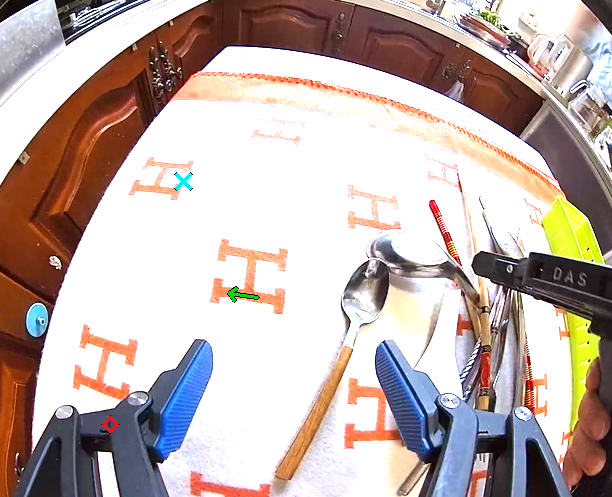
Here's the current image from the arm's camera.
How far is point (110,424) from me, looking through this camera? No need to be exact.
Approx. 5cm
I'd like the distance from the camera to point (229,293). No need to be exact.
Approx. 16cm
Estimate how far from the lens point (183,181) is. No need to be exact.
Approx. 20cm
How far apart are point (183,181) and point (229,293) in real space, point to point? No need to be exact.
Approx. 10cm
